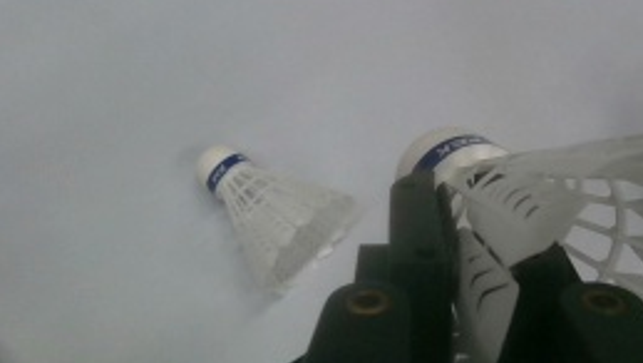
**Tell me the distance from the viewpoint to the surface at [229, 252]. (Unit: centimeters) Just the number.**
29.3

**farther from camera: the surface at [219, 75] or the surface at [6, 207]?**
surface at [219, 75]

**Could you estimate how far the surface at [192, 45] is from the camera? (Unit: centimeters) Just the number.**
32.9

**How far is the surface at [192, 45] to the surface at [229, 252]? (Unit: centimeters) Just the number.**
12.4

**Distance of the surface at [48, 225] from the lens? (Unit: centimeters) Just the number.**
27.9

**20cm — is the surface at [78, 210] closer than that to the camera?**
Nope.

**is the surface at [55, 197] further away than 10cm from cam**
Yep.

